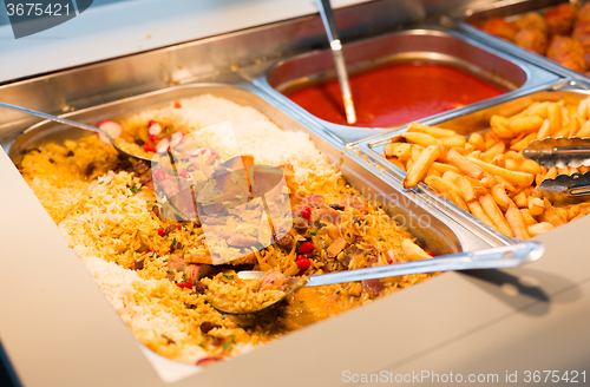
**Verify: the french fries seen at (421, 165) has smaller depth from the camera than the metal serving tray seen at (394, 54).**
Yes

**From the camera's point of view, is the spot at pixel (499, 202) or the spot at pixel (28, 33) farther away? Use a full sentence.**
Of the spot at pixel (28, 33) and the spot at pixel (499, 202), the more distant from the viewpoint is the spot at pixel (28, 33).

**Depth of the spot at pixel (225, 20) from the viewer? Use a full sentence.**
Seen from the camera, the spot at pixel (225, 20) lies at a depth of 73.4 cm.

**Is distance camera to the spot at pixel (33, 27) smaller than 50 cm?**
No

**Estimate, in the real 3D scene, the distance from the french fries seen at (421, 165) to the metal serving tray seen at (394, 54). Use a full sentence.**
The real-world distance between the french fries seen at (421, 165) and the metal serving tray seen at (394, 54) is approximately 30.8 cm.

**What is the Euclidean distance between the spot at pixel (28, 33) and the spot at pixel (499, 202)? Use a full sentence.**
As the crow flies, the spot at pixel (28, 33) to the spot at pixel (499, 202) is 51.0 cm.

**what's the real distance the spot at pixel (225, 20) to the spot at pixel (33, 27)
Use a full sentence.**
The distance from the spot at pixel (225, 20) to the spot at pixel (33, 27) is 20.5 cm.

